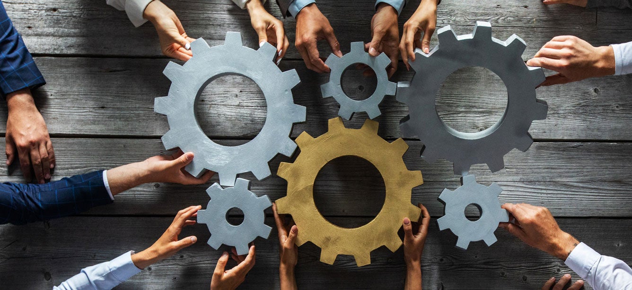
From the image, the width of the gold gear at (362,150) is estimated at 0.312 m.
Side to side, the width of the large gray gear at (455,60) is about 0.290 m.
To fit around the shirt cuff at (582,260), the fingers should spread 0.061 m.
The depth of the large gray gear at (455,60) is 0.933 m.
